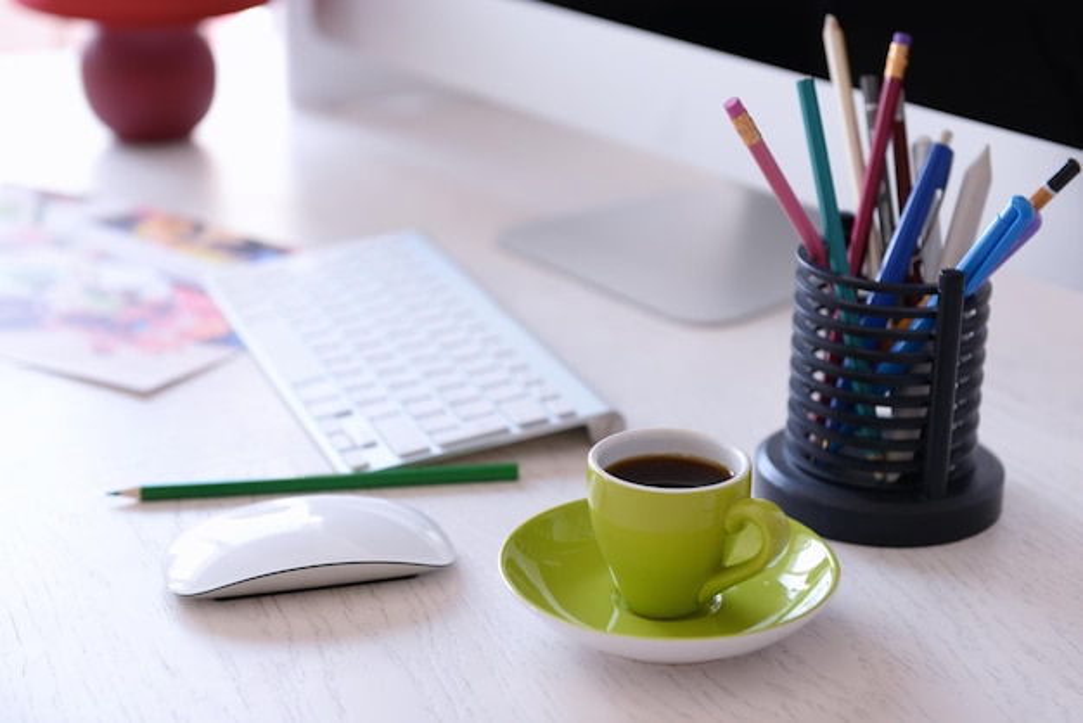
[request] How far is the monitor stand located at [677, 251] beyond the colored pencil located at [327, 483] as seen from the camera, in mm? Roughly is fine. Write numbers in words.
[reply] two hundred eighty-four millimetres
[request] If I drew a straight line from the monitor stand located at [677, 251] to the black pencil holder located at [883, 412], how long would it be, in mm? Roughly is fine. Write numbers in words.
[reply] three hundred seven millimetres
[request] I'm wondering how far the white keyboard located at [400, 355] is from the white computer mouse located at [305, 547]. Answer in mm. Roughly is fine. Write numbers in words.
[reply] two hundred twenty-two millimetres
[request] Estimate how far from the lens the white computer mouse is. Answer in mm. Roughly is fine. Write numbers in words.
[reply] eight hundred eighty-four millimetres
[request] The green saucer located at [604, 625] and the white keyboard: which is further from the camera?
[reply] the white keyboard
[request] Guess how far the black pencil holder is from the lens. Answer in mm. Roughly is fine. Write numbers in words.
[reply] nine hundred sixty-five millimetres
